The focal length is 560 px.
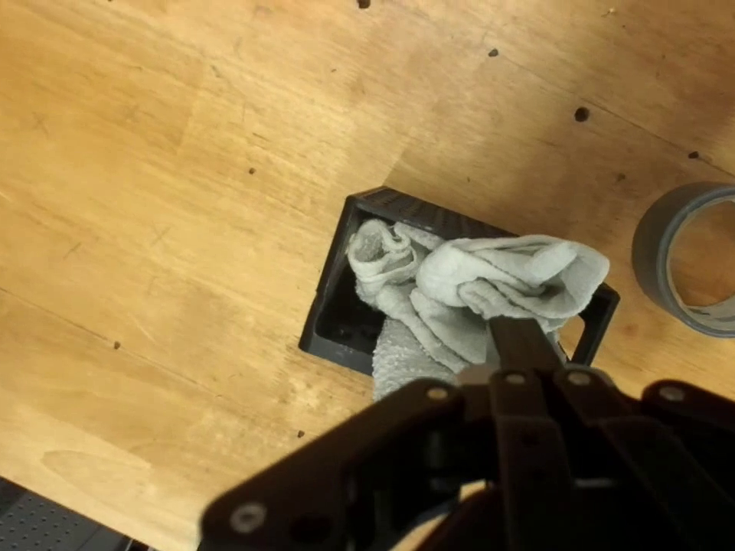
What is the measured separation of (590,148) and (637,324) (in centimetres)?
12.7

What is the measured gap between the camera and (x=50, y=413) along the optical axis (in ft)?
1.514

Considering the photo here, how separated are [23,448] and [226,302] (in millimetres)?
213

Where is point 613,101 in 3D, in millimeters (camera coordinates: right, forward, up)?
(160, 354, 113)

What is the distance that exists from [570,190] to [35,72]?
14.76 inches

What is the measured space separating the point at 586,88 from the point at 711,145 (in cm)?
9.0

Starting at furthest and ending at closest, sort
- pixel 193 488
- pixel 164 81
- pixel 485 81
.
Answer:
pixel 193 488
pixel 164 81
pixel 485 81

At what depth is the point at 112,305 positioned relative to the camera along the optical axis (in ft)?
1.427

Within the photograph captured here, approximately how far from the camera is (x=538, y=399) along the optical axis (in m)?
0.116

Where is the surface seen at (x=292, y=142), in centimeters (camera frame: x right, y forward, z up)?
(-5.0, 39.1, 9.1)

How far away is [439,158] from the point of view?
37.8cm

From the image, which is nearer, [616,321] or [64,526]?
[616,321]

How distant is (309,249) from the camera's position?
0.404 meters

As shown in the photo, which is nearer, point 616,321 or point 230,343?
point 616,321

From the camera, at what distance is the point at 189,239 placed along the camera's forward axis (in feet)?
1.364

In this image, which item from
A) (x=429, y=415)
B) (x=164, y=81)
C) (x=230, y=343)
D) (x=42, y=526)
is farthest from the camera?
(x=42, y=526)

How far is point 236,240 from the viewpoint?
0.411 metres

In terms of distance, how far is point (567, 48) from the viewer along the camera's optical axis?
35.2cm

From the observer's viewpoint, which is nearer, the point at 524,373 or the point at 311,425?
the point at 524,373

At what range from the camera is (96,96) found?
0.404 metres

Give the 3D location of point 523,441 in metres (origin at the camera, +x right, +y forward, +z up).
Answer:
(0.027, 0.095, -0.029)

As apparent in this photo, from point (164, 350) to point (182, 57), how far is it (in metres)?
0.210

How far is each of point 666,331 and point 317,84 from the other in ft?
0.967
